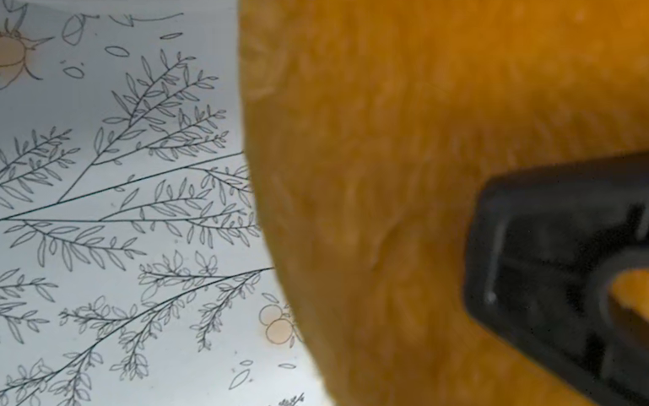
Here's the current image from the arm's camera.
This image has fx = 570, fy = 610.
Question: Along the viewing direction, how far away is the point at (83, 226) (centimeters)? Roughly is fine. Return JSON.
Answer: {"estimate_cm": 25}

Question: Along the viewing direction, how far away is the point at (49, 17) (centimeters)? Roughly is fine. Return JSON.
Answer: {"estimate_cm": 25}

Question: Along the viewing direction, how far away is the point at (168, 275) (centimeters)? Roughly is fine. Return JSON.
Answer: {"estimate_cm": 25}

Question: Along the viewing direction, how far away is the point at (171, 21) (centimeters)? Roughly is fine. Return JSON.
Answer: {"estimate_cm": 25}

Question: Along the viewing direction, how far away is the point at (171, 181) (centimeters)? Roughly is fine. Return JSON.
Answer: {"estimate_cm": 25}

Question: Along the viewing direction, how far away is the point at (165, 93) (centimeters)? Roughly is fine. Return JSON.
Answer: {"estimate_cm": 25}

